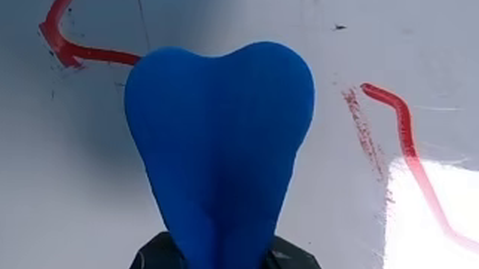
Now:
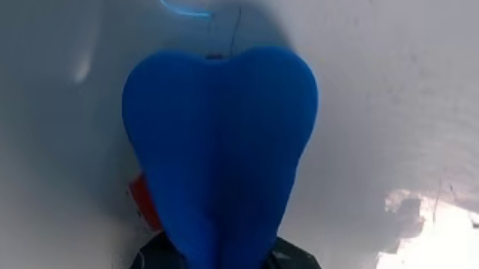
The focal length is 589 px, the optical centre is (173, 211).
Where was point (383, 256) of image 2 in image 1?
hidden
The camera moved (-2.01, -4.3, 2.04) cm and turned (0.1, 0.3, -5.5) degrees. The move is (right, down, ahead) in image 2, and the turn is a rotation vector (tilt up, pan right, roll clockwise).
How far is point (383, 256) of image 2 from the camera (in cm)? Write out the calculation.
In image 1: hidden, so can't triangulate
Estimated depth ≈ 13.6 cm
